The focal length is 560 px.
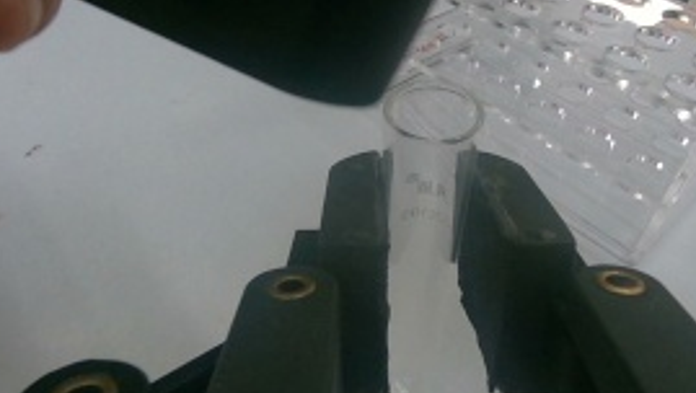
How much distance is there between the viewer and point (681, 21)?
22.3 cm

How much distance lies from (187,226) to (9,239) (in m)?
0.07

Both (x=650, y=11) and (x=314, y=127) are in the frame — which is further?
(x=314, y=127)

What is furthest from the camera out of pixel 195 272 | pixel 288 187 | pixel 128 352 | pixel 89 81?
pixel 89 81

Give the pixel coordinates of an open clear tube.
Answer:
(428,161)

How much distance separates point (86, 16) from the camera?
34.6cm

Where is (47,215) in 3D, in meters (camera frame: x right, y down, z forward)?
(-0.120, 0.008, 0.233)

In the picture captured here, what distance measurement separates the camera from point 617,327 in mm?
60

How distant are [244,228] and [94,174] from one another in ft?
0.24

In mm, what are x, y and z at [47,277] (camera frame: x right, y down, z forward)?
(-109, 30, 211)

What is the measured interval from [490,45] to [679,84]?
7.5 centimetres

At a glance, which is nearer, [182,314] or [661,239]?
[182,314]

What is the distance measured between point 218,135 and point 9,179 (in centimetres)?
8.9

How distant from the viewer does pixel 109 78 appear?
303 millimetres

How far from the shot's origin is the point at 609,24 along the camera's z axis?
0.714 ft

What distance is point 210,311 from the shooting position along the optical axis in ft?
0.66

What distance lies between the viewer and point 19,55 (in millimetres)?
315

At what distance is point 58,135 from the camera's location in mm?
269
